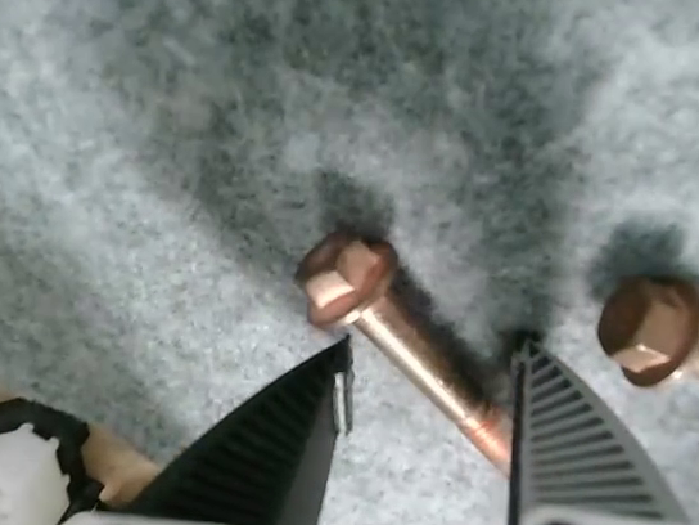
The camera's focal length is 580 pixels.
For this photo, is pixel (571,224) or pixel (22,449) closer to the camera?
Pixel (571,224)
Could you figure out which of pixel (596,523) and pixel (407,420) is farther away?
Pixel (407,420)
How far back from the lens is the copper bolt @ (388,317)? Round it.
Around 4 inches
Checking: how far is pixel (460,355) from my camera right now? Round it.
Around 5 inches
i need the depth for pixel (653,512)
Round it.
Around 3 inches
